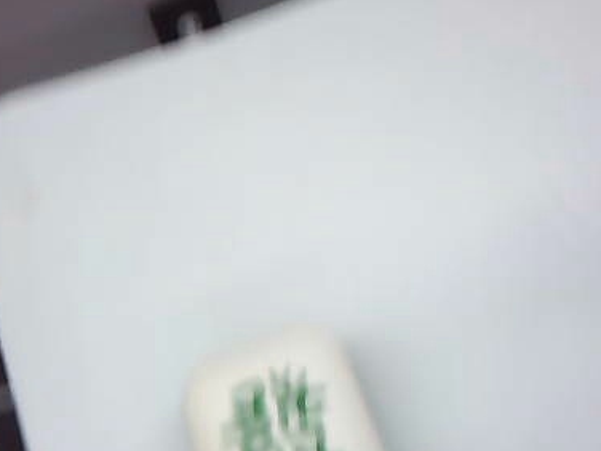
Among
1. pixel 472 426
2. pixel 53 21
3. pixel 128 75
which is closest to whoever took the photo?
pixel 472 426

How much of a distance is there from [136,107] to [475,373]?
11.29 inches

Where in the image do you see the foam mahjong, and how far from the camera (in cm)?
(291, 442), 32.5 cm

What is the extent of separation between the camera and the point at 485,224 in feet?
1.435

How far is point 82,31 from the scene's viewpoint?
916 millimetres

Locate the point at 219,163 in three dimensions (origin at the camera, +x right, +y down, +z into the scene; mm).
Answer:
(-53, -40, 479)

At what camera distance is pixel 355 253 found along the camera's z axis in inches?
17.26

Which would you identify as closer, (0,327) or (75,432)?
(75,432)

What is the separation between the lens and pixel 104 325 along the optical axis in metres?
0.433

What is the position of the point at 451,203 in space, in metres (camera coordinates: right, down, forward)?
(0.093, -0.013, 0.447)

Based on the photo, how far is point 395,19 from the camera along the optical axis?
20.23 inches

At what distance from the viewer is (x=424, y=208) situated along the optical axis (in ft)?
1.468

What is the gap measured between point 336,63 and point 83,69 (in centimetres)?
56.3

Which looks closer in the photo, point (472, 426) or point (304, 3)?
point (472, 426)

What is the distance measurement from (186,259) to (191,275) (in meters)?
0.012

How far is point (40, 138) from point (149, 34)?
495mm

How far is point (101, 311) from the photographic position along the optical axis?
438 mm

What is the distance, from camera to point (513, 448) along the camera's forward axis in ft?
1.226
